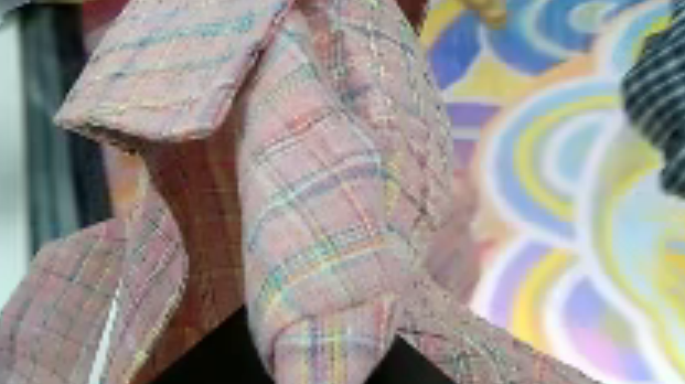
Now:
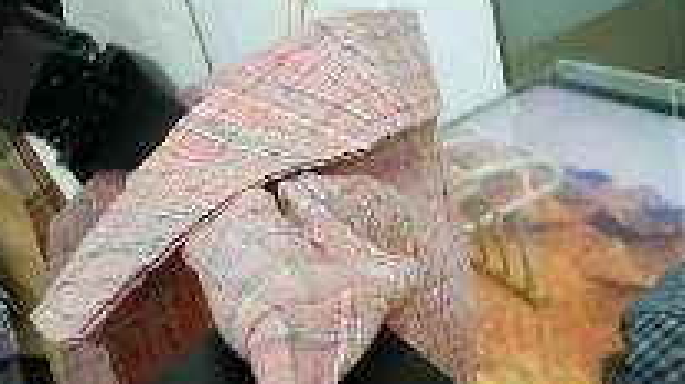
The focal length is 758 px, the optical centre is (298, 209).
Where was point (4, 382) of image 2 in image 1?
[32, 27]
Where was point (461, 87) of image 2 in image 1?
out of view
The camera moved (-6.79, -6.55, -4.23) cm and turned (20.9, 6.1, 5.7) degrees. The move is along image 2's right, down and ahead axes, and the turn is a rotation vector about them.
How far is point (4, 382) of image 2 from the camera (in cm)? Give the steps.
Match in image 1: (32, 27)
Lens distortion: small
Without the rotation = (32, 27) rotated by (-20.9, -6.1, -5.7) degrees = (-62, 338)
Shift in x = -62 - 4 = -66 px
Pixels from centre = -62 - 298 = -360 px
Depth = (focal length × move right - pixels from centre × move ahead) / shift = (758 × (-6.79) - (-360) × (-4.23)) / (-66) = (-5146.82 - 1522.8) / (-66) = -6669.62 / (-66) = 101.1 cm
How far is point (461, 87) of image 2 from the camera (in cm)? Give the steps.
Match in image 1: out of view, so can't triangulate
Depth by eye ≈ 134.2 cm
